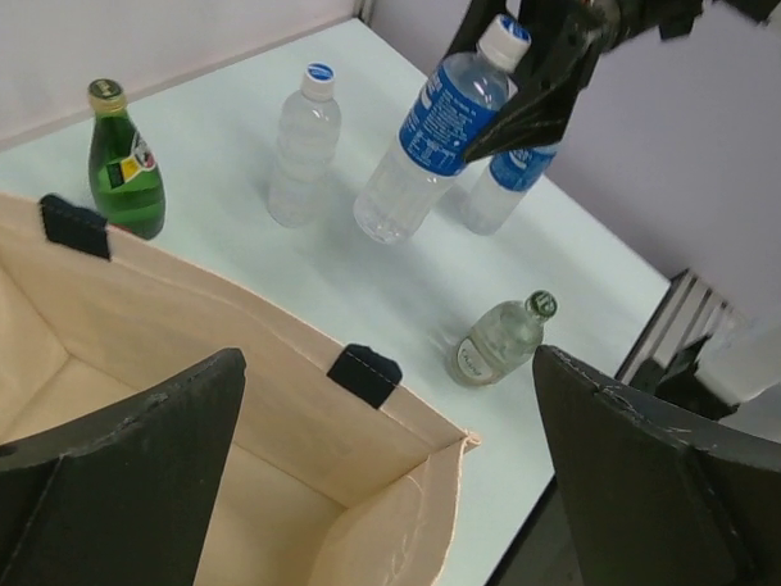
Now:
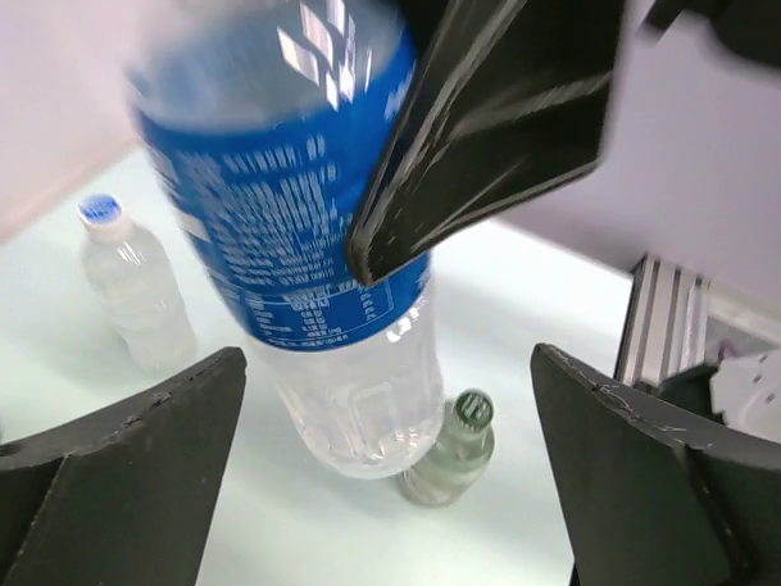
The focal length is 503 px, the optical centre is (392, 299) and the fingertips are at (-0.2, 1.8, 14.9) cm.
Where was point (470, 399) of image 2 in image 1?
[542, 296]
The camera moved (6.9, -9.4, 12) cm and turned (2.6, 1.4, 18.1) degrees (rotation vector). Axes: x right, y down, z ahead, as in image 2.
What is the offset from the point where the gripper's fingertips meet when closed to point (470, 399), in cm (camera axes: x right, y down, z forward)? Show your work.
In image 1: (542, 296)
Lens distortion: small
With the camera's turn undone = (542, 296) rotated by (-2.6, -1.4, -18.1) degrees = (524, 274)
Shift in y = 274 - 399 = -125 px
Pixels from centre = 274 - 299 = -25 px
Depth = (focal length · move down - pixels from centre · move ahead) / shift = (503 · (-9.4) - (-25) · 12) / (-125) = (-4728.2 - (-300)) / (-125) = -4428.2 / (-125) = 35.4 cm
Right of the camera = (x - centre x) · depth / focal length = (470 - 392) · 35.4 / 503 = 5.5 cm
Down from the camera = (y - centre y) · depth / focal length = (399 - 299) · 35.4 / 503 = 7.0 cm
From the fingertips = (right, down, depth) - fingertips = (5.5, 7.0, 35.4) - (-0.2, 1.8, 14.9) = (5.7, 5.2, 20.5) cm
Between the fingers? no
